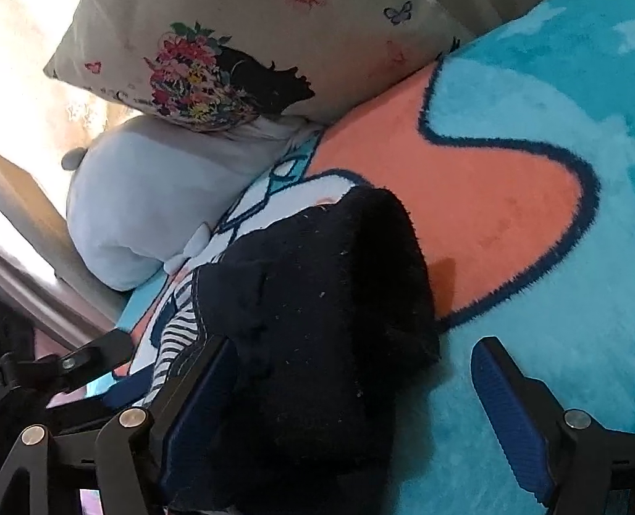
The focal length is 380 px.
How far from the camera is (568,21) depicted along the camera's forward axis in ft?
0.589

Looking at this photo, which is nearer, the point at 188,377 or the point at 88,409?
the point at 188,377

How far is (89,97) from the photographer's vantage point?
0.513m

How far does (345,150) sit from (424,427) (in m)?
0.227

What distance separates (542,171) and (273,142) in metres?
0.302

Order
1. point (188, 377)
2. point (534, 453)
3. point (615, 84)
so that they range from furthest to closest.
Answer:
point (615, 84) → point (188, 377) → point (534, 453)

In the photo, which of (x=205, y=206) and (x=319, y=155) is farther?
(x=205, y=206)

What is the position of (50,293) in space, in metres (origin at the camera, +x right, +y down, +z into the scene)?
(-1.041, 0.154, 1.206)

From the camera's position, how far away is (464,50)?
0.825 feet

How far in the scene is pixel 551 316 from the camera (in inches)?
4.21

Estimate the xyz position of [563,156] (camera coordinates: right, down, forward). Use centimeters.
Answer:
(10.9, -4.4, 13.9)

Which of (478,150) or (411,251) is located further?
(478,150)

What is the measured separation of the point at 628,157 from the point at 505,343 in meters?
0.093

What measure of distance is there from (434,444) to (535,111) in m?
0.169

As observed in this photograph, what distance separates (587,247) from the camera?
0.110 metres

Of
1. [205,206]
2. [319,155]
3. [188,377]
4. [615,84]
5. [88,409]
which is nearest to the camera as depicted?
[188,377]

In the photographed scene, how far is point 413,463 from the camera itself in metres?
0.113

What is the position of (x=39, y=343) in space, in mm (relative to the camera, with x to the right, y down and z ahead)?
(-1394, 444, 1486)

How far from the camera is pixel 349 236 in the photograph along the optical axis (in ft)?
0.401

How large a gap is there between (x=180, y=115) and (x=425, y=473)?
1.252 ft

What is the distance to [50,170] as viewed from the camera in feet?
1.641

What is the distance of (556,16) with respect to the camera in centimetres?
19.2

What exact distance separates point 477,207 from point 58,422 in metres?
0.297
